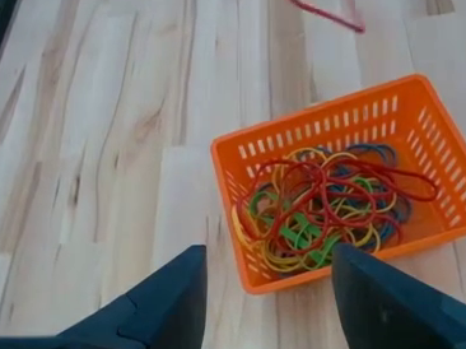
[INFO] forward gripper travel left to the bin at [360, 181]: 0.18 metres.
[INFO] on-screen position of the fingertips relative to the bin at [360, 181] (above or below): Below.
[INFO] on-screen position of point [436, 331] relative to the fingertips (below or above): Below.
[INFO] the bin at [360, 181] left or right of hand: Right.
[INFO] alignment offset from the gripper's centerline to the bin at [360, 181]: Right 0.08 metres, down 0.04 metres.
